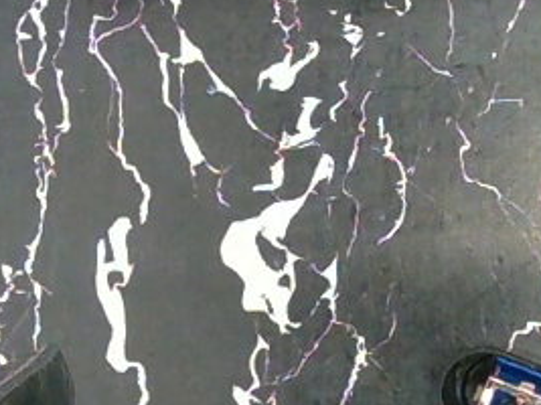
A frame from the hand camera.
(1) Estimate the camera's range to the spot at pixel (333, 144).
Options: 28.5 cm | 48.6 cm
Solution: 28.5 cm
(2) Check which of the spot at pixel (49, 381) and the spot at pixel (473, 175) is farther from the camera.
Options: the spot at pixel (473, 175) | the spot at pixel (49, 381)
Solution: the spot at pixel (473, 175)
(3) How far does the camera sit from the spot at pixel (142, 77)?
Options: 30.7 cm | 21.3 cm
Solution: 30.7 cm
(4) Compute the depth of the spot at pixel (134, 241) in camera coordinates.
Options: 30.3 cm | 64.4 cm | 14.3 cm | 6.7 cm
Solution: 30.3 cm
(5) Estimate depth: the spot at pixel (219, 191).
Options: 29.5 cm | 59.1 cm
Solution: 29.5 cm
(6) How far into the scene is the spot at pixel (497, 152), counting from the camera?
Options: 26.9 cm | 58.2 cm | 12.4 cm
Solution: 26.9 cm
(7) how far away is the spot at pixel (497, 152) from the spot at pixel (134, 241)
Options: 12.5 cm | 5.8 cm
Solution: 12.5 cm
